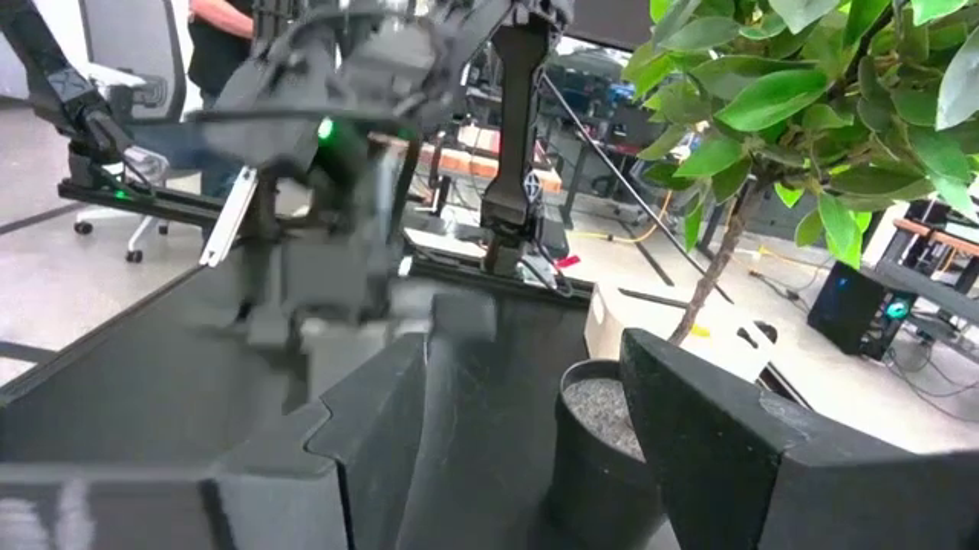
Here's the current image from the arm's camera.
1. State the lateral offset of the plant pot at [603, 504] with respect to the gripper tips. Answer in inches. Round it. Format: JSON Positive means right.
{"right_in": 3}
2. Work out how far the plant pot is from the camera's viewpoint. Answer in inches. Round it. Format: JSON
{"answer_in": 13}
